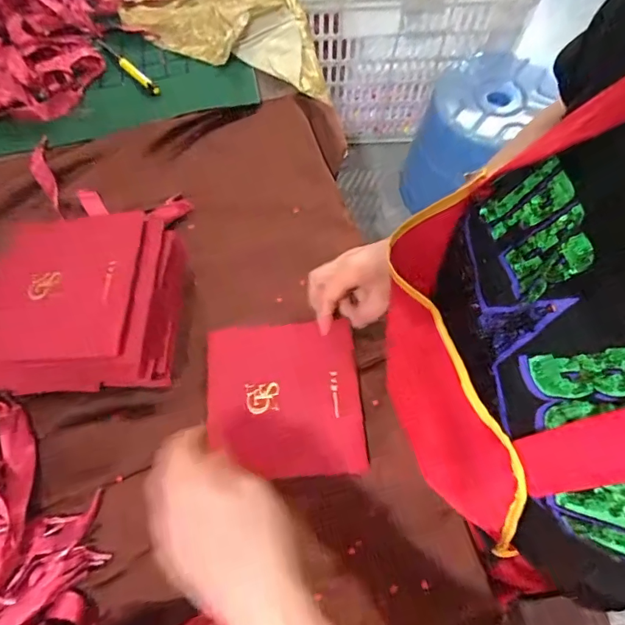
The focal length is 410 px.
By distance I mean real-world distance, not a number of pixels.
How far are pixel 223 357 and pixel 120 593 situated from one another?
0.689 feet

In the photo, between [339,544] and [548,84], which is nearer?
[339,544]

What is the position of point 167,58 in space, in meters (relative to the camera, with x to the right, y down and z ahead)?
(-0.196, -0.339, 0.542)

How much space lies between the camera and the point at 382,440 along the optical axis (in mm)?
377

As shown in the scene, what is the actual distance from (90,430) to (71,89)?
1.410ft

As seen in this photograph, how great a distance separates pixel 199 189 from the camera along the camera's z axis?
54.8 cm

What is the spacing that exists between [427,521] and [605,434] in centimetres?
22.7

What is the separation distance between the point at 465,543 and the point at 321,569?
0.12m

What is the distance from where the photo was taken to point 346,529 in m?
0.35

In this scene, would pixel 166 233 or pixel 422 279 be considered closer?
pixel 422 279

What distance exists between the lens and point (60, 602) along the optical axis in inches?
12.43

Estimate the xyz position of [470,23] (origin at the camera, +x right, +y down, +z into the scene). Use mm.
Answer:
(323, -594, 860)

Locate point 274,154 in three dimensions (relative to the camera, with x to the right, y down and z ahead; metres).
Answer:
(-0.054, -0.216, 0.561)

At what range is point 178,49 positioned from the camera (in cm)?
54.5

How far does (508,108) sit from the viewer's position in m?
0.82

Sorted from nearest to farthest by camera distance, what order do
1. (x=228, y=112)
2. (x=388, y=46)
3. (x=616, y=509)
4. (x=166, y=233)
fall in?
(x=616, y=509)
(x=166, y=233)
(x=228, y=112)
(x=388, y=46)

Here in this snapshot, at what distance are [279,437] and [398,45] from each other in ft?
2.99

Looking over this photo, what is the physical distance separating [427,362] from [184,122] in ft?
1.33

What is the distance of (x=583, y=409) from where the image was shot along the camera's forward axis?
0.18 metres

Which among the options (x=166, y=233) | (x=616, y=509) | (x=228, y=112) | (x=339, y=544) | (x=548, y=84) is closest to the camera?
(x=616, y=509)

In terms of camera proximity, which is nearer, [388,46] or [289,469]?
[289,469]

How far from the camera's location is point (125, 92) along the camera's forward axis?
1.703ft

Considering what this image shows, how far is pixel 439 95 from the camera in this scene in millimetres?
875
